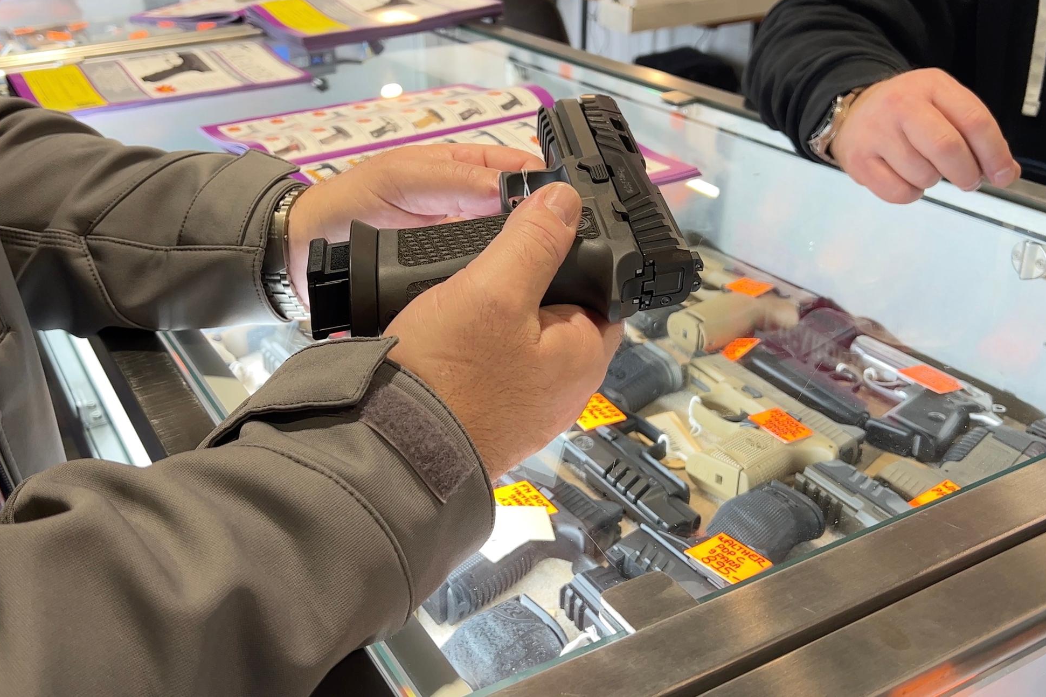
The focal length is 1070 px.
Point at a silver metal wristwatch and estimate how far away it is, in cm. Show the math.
Position in the image: (281, 260)
Opposite edges: (281, 197), (285, 318)
Apparent size = sqrt((285 - 281)**2 + (318 - 197)**2) = 121 px
True size ~ 6.0 cm
Depth = focal length * true size / apparent size = 1070 * 6.0 / 121 = 53.1 cm
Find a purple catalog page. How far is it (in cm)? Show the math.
Position in the image: (405, 127)
Opposite edges: (206, 131), (694, 168)
Apparent size = sqrt((694 - 206)**2 + (168 - 131)**2) = 489 px
True size ~ 33.7 cm
Depth = focal length * true size / apparent size = 1070 * 33.7 / 489 = 73.7 cm
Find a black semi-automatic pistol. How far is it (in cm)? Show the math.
Position in the image: (593, 269)
Opposite edges: (308, 288), (664, 202)
Apparent size = sqrt((664 - 308)**2 + (288 - 202)**2) = 366 px
True size ~ 14.0 cm
Depth = focal length * true size / apparent size = 1070 * 14.0 / 366 = 40.9 cm
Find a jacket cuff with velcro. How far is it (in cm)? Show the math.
Position in the image: (377, 448)
Opposite edges: (283, 365), (482, 542)
Apparent size = sqrt((482 - 283)**2 + (542 - 365)**2) = 266 px
True size ~ 8.4 cm
Depth = focal length * true size / apparent size = 1070 * 8.4 / 266 = 33.8 cm
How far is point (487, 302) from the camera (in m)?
0.357
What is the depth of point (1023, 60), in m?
0.714
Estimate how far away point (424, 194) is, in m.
0.514
